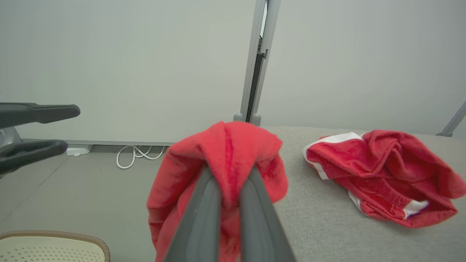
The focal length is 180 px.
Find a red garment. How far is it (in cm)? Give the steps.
Location: (402, 184)
Edge pixels: (358, 207), (415, 138)
Size in the image = √((415 − 358)² + (207 − 138)²) = 89 px
Physical size ≈ 11.4 cm
Depth = focal length × physical size ÷ size in the image = 180 × 11.4 ÷ 89 = 23.1 cm
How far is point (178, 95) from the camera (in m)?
0.691
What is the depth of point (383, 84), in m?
0.741
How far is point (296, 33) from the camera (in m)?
0.610
